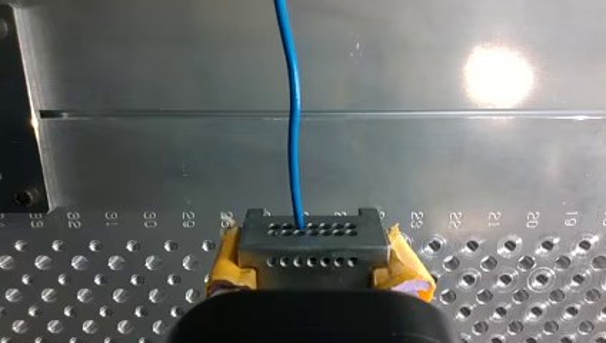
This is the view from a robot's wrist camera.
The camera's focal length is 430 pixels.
**which is deeper the smooth strip near (177, 156) or pixel (243, 259)**
That would be the smooth strip near (177, 156).

**Relative to the grey holed block near (308, 230), how far back does pixel (32, 167) sit? (Unit: cm)**
Approximately 9.0 centimetres.

**Camera-to-pixel (166, 229) range? (Unit: cm)**
Pixel (166, 229) sits about 22.8 centimetres away.

**Does pixel (86, 277) appear deeper in the image than pixel (458, 16)? Reply YES or NO.**
YES.

**Depth to pixel (85, 165), please. (Unit: cm)**
I'd estimate 21.8 centimetres.

**please estimate depth for pixel (322, 165)
(Unit: cm)**
Somewhere near 21.7 centimetres.

**need distance the grey holed block near (308, 230) to pixel (32, 167)
(Unit: cm)**
Around 16.5 centimetres.

**Distance from the smooth strip near (177, 156) to pixel (243, 259)? (Unit: cm)**
~11.4 centimetres

